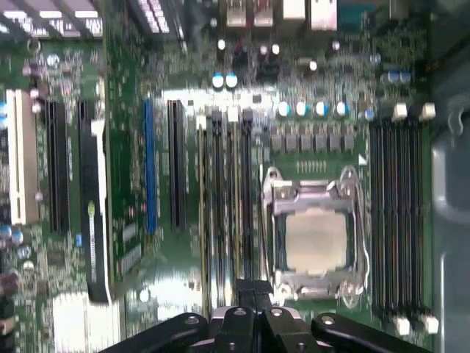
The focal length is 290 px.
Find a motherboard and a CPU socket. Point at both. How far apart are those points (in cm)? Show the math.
Motherboard: at (253, 145), depth ~ 20.8 cm
CPU socket: at (316, 259), depth ~ 20.4 cm
Difference across the image ~ 9.1 cm
Depth difference = 20.8 - 20.4 = 0.4 cm
Straight-line distance = sqrt(difference across the image**2 + depth difference**2) = sqrt(9.1**2 + 0.4**2) = 9.1 cm
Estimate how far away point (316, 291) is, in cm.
20.7
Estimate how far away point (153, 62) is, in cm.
20.4
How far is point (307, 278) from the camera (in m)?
0.205
